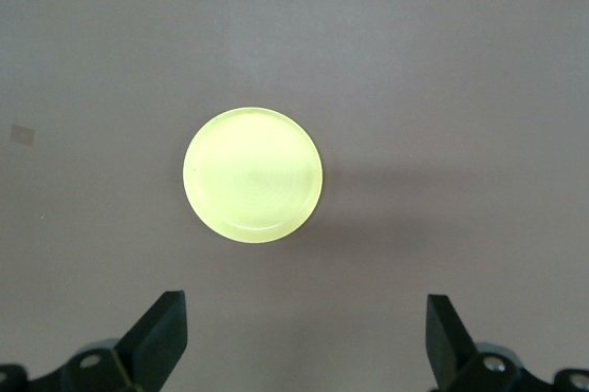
What depth does the camera see the yellow plate at column 253, row 174 at?
Answer:
56.0cm
I'm curious how wide the yellow plate at column 253, row 174 is.
Answer:
18.9cm
